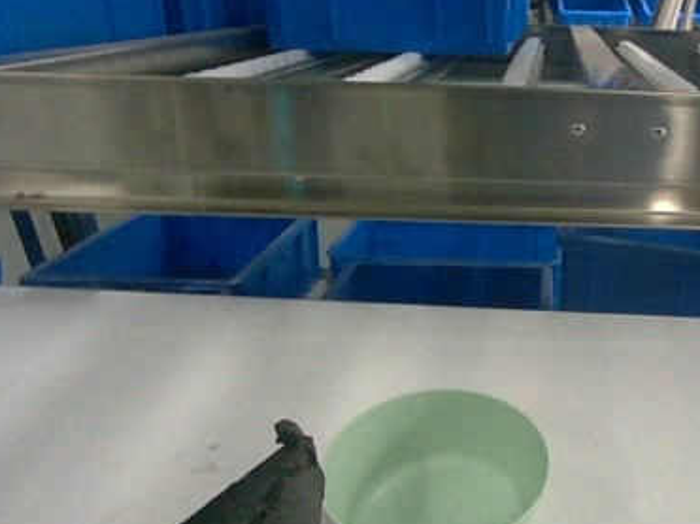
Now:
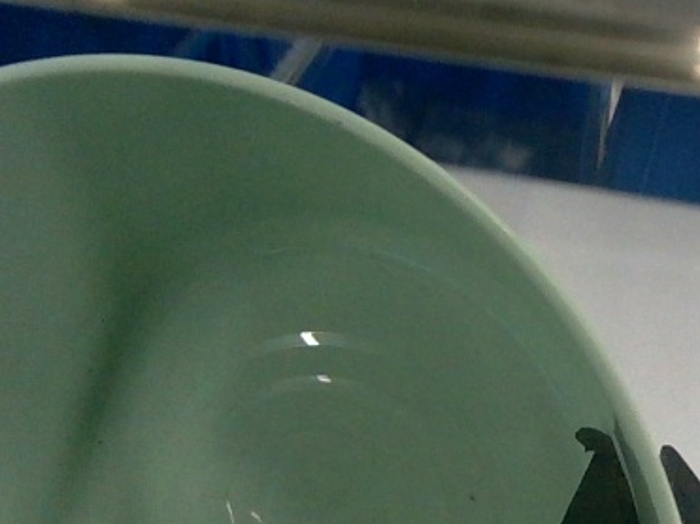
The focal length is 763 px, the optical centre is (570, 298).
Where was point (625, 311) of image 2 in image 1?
[565, 372]
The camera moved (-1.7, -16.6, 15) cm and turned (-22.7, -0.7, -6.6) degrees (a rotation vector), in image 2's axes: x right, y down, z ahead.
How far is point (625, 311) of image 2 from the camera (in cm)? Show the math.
In image 1: (565, 372)
Lens distortion: small
Corrected for the turn = (565, 372) rotated by (22.7, 0.7, 6.6) degrees = (584, 63)
Shift in y = 63 - 311 = -248 px
Pixels from centre = 63 - 298 = -235 px
Depth = (focal length * move down - pixels from centre * move ahead) / shift = (763 * (-16.6) - (-235) * 15) / (-248) = (-12665.8 - (-3525)) / (-248) = -9140.8 / (-248) = 36.9 cm
